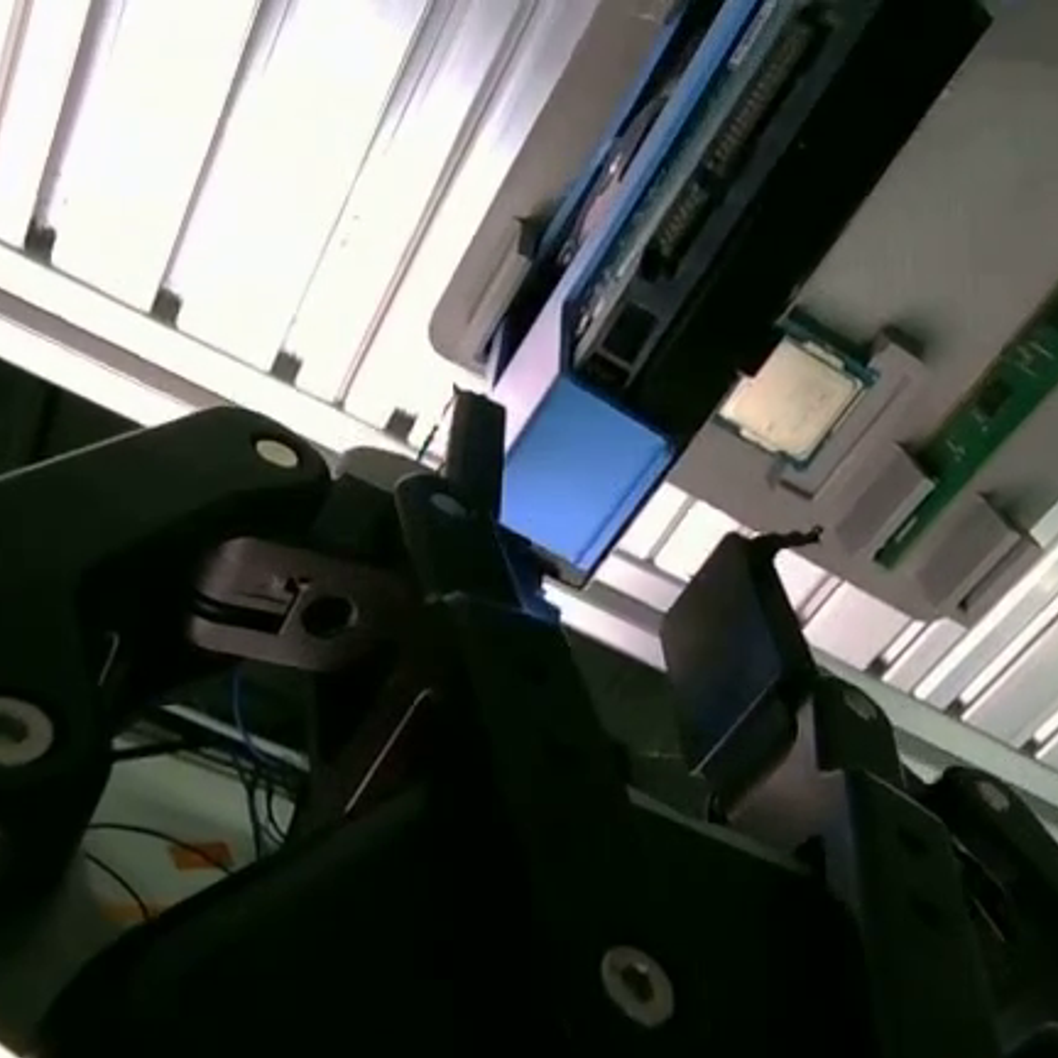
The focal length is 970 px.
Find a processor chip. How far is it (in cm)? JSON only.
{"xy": [789, 405], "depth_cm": 28.9}
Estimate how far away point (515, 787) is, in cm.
7.4
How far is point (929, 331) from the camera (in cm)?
29.1
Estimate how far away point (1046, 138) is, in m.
0.263
